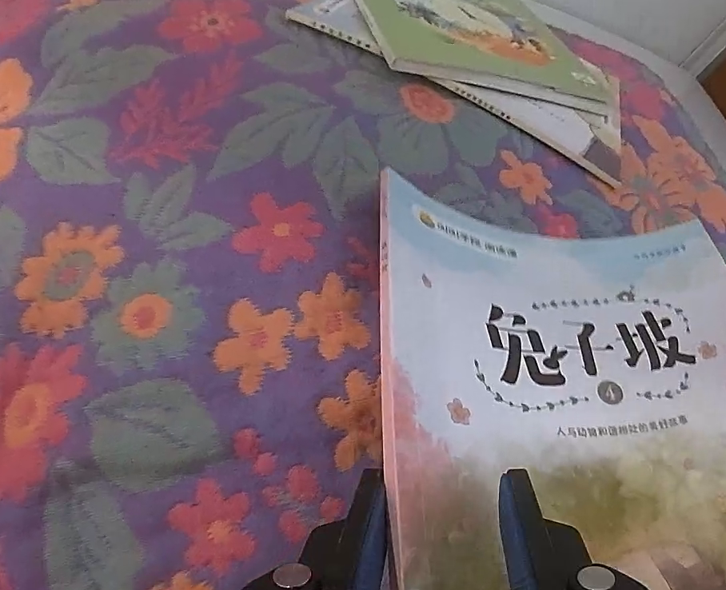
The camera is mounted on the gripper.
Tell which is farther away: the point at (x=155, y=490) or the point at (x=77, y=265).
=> The point at (x=77, y=265).
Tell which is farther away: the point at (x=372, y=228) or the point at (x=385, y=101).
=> The point at (x=385, y=101).
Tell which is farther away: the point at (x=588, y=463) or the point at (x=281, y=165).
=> The point at (x=281, y=165).
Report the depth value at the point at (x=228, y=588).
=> 118 mm.
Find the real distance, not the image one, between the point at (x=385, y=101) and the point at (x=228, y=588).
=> 225 mm.
